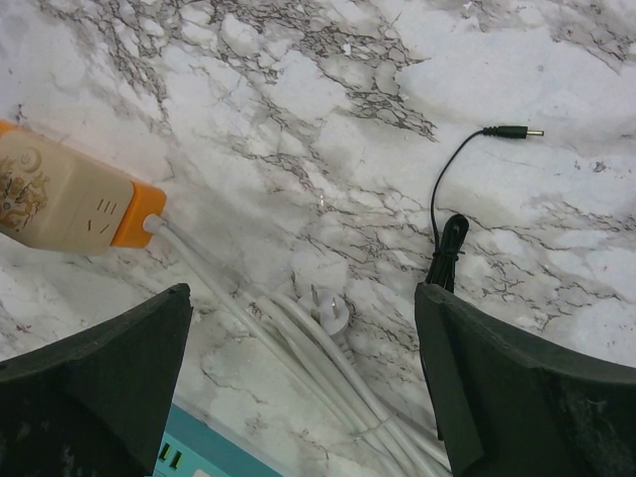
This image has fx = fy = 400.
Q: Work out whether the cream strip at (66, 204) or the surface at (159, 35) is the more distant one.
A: surface at (159, 35)
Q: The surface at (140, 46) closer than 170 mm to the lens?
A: No.
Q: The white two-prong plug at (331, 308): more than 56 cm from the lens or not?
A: No.
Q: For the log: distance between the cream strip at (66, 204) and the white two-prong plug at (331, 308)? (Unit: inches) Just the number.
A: 6.4
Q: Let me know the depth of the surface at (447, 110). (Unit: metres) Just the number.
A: 0.268
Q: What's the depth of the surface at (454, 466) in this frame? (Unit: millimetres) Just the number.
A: 109
